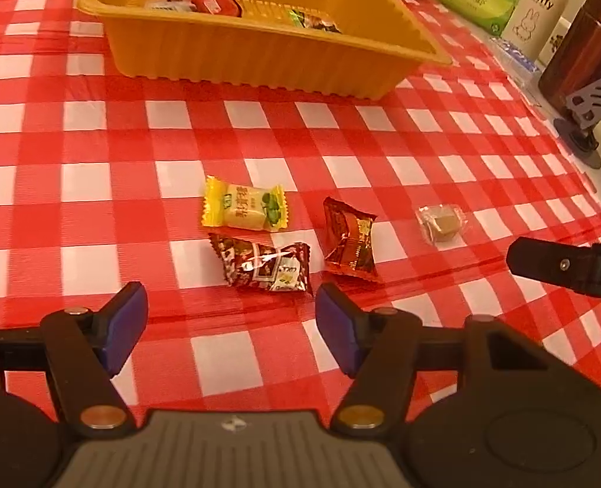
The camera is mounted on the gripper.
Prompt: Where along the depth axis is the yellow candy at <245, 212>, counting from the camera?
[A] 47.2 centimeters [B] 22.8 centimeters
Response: [B]

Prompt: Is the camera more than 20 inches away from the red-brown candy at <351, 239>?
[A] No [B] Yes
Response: [A]

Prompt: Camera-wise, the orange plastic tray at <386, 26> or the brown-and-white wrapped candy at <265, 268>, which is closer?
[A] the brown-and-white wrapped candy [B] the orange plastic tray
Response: [A]

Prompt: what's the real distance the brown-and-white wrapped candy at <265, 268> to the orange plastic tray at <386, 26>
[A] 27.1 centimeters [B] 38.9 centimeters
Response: [A]

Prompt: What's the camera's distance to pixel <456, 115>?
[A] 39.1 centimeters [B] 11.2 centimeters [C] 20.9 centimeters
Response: [A]

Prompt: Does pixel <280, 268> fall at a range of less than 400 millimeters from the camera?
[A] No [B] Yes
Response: [B]

